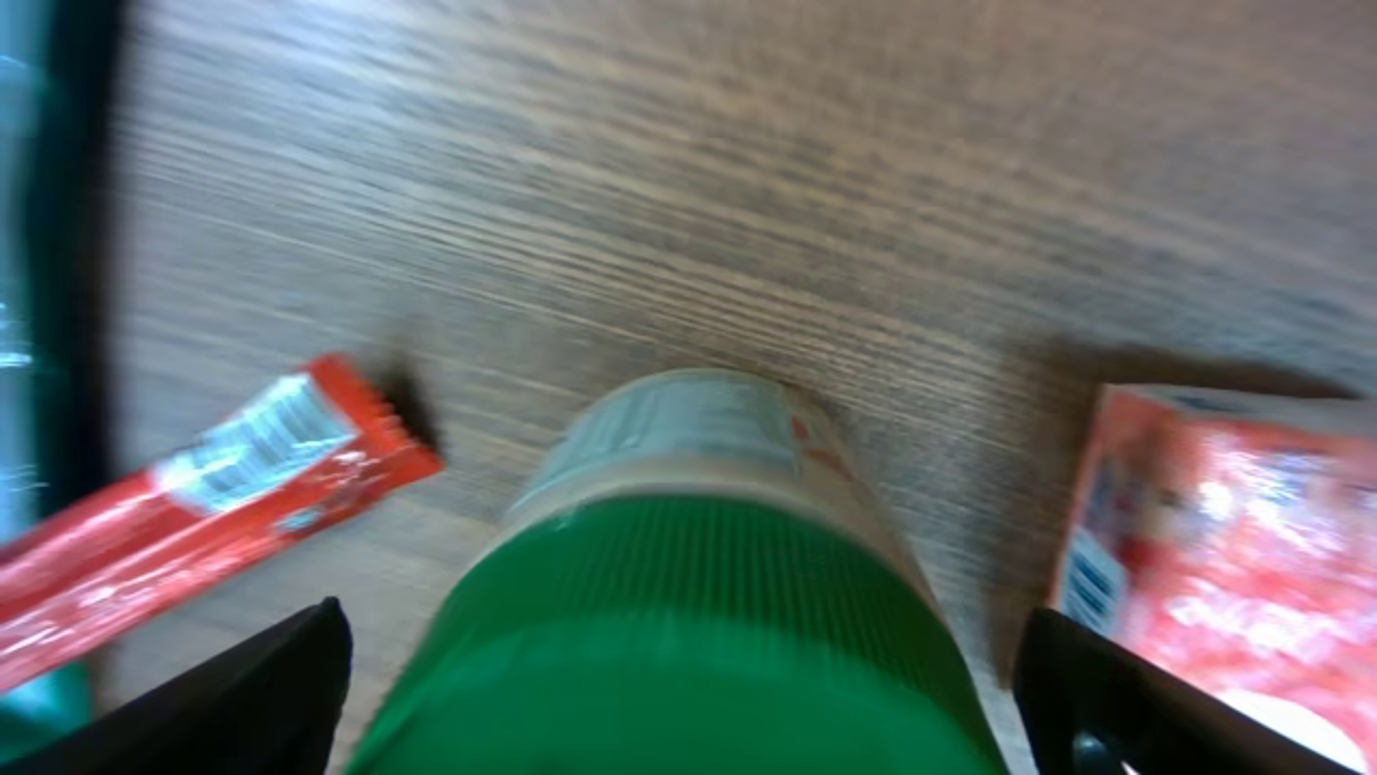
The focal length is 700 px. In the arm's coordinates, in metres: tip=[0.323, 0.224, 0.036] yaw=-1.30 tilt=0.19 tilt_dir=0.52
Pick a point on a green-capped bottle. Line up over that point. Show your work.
Green-capped bottle: pixel (689, 582)
Spot straight below the gripper: (693, 501)
Error right in the picture ≈ 0.002 m
Error up in the picture ≈ 0.023 m (measured parallel to the ground, though from here the point appears below the landing spot)
Picture right, in the arm's axes = (cos(yaw), sin(yaw)) = (cos(-1.30), sin(-1.30)) = (0.267, -0.964)
Picture up, in the arm's axes = (-sin(yaw), cos(yaw)) = (0.964, 0.267)
Move = error right * picture right + error up * picture up = 0.002 * (0.267, -0.964) + 0.023 * (0.964, 0.267) = (0.023, 0.004) m
Target = tip + move = (0.323, 0.224) + (0.023, 0.004) = (0.346, 0.228) m
Distance to move = sqrt(0.023^2 + 0.004^2) = 0.023 m
Lined up to begin with (within 0.02 m)? 0.023 >= 0.02, so no
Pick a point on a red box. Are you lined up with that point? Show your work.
Red box: pixel (1205, 537)
Spot straight below the gripper: (693, 501)
Error right in the picture ≈ 0.080 m
Error up in the picture ≈ 0.009 m (measured parallel to the ground, though from here the point appears below the landing spot)
Picture right, in the arm's axes = (cos(yaw), sin(yaw)) = (cos(-1.30), sin(-1.30)) = (0.267, -0.964)
Picture up, in the arm's axes = (-sin(yaw), cos(yaw)) = (0.964, 0.267)
Move = error right * picture right + error up * picture up = 0.080 * (0.267, -0.964) + 0.009 * (0.964, 0.267) = (0.030, -0.075) m
Target = tip + move = (0.323, 0.224) + (0.030, -0.075) = (0.353, 0.149) m
Distance to move = sqrt(0.030^2 + (-0.075)^2) = 0.081 m
Lined up (within 0.02 m)? 0.081 >= 0.02, so no
